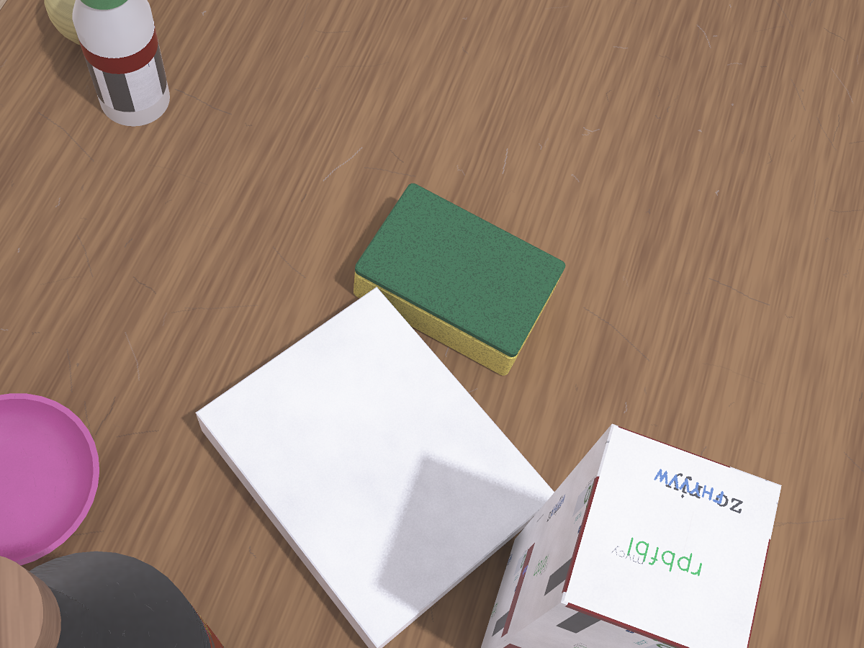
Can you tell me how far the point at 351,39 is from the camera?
67.1 centimetres

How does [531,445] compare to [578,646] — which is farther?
[531,445]

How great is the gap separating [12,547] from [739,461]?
1.295ft

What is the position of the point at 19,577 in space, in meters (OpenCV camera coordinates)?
(-0.093, 0.057, 0.229)

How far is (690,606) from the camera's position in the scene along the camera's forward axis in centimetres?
34.1

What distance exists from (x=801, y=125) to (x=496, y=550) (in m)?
0.360

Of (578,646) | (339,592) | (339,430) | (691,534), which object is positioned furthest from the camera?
(339,430)

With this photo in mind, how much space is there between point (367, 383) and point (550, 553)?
0.173 metres

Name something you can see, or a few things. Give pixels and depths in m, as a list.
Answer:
- sponge (459,277): 0.569 m

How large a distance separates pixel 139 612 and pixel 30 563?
0.792ft

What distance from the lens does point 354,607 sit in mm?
494

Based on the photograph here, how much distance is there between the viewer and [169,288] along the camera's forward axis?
58.7 cm

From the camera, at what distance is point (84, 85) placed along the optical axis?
2.089ft

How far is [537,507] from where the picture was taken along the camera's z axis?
52.4 cm

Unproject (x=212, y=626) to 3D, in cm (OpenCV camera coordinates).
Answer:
(-11.1, 15.3, 51.5)

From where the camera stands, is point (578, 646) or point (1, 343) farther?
point (1, 343)

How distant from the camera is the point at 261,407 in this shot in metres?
0.530

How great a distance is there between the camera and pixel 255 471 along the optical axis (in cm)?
51.6
